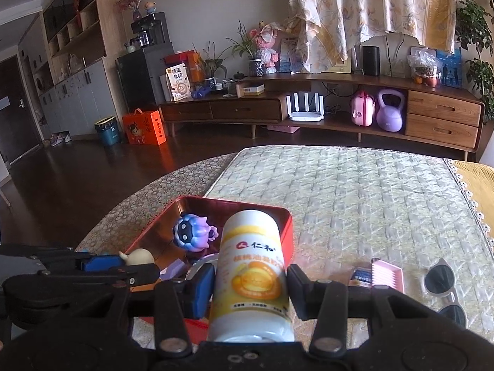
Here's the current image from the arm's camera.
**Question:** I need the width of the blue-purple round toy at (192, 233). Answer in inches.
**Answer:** It's about 2.2 in across.

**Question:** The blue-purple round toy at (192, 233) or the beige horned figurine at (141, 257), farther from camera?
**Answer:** The blue-purple round toy is the more distant one.

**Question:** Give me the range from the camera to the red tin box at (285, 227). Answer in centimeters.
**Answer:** 30.5 cm or so.

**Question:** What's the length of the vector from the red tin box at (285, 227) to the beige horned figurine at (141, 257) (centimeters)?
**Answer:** Roughly 16.5 cm in a straight line.

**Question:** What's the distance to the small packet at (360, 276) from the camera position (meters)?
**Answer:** 0.283 m, roughly.

